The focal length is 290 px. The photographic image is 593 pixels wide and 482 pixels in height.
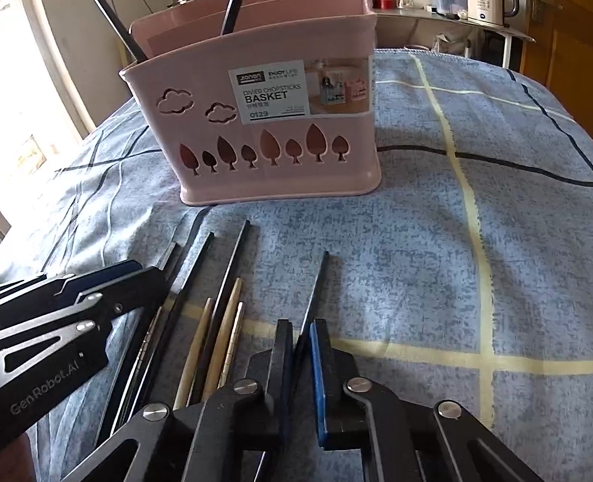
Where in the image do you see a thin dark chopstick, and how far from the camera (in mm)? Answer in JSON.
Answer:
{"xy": [316, 293], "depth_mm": 137}

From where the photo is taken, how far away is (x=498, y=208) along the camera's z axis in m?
0.150

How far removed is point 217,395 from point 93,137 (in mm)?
494

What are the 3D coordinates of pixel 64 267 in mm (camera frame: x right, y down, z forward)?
(-192, 19, 184)

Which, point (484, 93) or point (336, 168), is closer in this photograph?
point (336, 168)

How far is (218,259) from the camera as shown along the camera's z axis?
0.162 metres

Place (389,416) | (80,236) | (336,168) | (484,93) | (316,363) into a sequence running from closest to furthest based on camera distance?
(389,416), (316,363), (336,168), (80,236), (484,93)

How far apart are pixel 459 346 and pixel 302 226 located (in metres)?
0.105

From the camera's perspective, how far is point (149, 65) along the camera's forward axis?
0.124m

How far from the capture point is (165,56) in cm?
12.0

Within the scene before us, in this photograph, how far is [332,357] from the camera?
0.296ft

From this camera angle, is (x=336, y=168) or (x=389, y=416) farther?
(x=336, y=168)

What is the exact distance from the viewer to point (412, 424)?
0.200 ft

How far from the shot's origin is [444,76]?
0.991 ft

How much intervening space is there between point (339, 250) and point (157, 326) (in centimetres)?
10.6

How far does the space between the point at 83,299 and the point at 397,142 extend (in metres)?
0.230

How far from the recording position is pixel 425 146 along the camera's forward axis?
0.660 ft

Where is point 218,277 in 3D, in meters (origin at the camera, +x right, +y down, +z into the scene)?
(-0.042, 0.019, 0.154)
